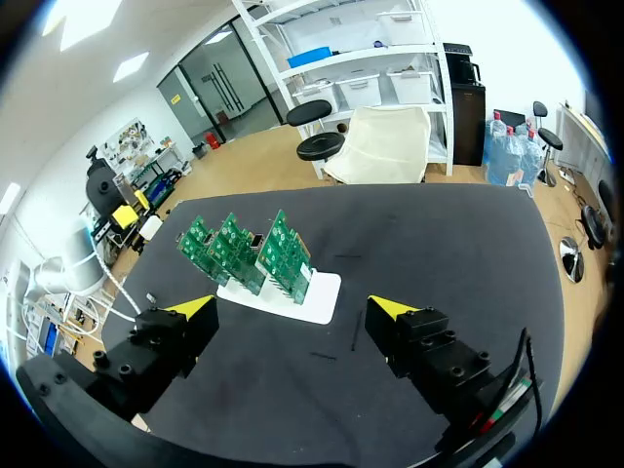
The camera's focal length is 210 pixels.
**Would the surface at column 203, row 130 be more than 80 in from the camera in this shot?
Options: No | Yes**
Yes

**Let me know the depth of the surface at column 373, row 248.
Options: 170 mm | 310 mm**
310 mm

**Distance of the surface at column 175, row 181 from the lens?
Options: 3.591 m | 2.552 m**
3.591 m

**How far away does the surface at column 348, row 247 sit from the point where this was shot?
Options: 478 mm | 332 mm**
332 mm

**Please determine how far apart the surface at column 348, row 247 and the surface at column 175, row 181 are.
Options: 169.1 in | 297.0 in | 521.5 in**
169.1 in

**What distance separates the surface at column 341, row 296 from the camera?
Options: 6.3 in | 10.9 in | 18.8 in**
10.9 in

